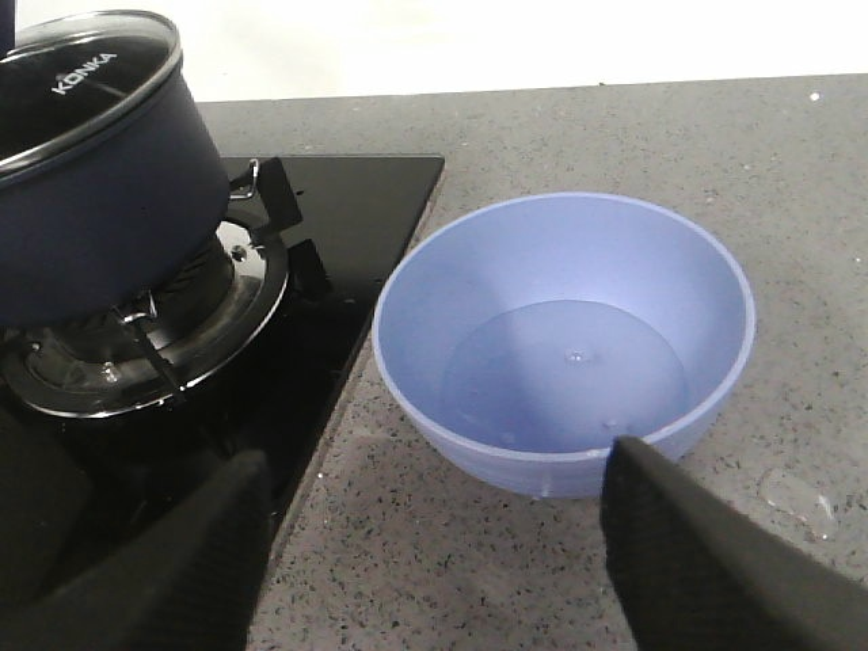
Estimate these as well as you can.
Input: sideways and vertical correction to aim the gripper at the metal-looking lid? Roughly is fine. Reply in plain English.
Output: 160 mm to the left and 65 mm up should do it.
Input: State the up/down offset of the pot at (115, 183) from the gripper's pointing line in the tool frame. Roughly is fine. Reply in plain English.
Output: I'd say 21 mm up.
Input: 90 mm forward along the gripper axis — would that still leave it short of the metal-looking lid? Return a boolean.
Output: True
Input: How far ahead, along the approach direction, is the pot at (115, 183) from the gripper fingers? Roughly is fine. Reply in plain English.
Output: Estimated 196 mm.
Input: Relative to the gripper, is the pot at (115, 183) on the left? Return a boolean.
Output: True
